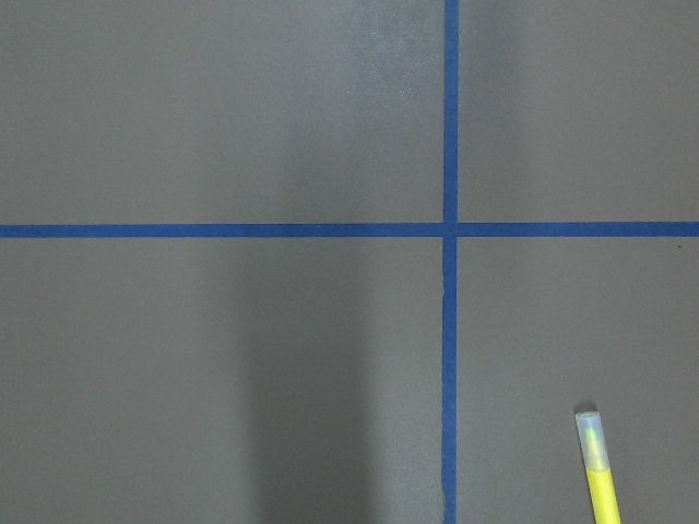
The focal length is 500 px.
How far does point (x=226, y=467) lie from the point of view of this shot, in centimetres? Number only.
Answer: 37.0
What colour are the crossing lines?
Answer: The crossing lines are blue.
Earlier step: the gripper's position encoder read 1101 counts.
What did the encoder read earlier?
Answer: The encoder read 1101 counts.
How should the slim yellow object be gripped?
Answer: Gently, across its narrow width.
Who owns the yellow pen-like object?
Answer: I can't tell from the photo who owns it.
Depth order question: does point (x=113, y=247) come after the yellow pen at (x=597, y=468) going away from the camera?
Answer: yes
